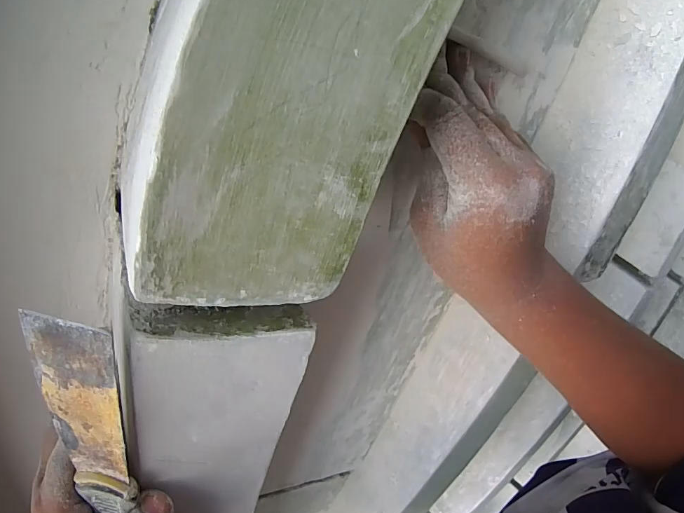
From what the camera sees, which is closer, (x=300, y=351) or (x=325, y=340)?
(x=300, y=351)

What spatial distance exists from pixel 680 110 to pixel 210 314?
34.6 centimetres

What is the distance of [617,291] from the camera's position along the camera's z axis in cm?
48.0

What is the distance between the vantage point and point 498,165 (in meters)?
0.19

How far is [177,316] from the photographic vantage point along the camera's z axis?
0.15m

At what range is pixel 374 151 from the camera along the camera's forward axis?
0.448 ft

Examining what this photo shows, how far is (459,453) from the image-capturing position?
0.39 m

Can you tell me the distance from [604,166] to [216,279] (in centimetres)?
26.6

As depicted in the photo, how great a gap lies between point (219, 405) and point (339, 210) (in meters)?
0.10

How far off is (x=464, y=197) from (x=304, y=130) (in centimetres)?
10.8

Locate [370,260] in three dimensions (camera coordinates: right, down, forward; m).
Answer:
(0.019, 0.003, 0.290)

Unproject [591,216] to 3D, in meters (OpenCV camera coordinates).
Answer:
(0.176, -0.028, 0.267)

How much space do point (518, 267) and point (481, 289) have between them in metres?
0.02

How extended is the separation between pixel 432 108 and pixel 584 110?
0.16 metres

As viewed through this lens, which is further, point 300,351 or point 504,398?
point 504,398

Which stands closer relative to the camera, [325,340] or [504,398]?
[325,340]

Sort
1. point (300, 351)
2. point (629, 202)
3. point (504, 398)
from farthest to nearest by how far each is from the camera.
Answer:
point (504, 398) > point (629, 202) > point (300, 351)

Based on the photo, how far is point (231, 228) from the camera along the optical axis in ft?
0.41

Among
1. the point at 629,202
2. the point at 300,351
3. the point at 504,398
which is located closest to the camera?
the point at 300,351

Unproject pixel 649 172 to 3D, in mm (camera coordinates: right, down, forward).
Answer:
(233, -65, 264)

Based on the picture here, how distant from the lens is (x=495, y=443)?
0.63 meters

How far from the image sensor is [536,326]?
230 mm

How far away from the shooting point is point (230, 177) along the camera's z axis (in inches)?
4.55
